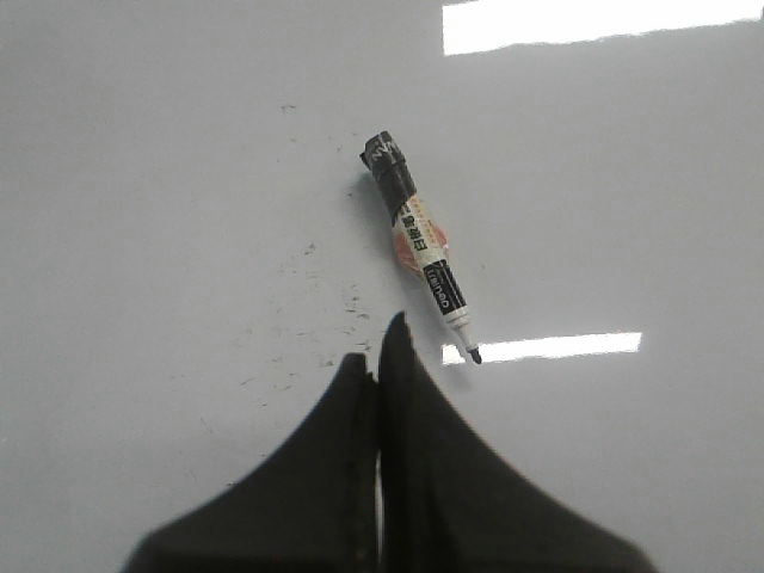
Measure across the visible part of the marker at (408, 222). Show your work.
True span: about 13.6 cm
Edges: (367, 142), (480, 360)
Span in pixels = sqrt((480 - 367)^2 + (360 - 142)^2) = 246 px
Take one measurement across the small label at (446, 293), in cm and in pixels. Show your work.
True span: about 2.7 cm
Edges: (433, 264), (454, 309)
Span in pixels = sqrt((454 - 433)^2 + (309 - 264)^2) = 50 px
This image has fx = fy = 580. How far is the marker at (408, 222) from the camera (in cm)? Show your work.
Distance from the camera = focal length * true span / span in pixels = 580 * 13.6 / 246 = 32.1 cm
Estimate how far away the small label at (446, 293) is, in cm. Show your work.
Distance from the camera = focal length * true span / span in pixels = 580 * 2.7 / 50 = 31.3 cm
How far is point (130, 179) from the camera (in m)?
0.357
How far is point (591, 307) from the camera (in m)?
0.334
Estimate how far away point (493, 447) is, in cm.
32.0
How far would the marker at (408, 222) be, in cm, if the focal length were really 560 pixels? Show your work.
Distance from the camera = focal length * true span / span in pixels = 560 * 13.6 / 246 = 31.0 cm
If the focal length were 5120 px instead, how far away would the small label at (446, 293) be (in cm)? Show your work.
Distance from the camera = focal length * true span / span in pixels = 5120 * 2.7 / 50 = 276.5 cm
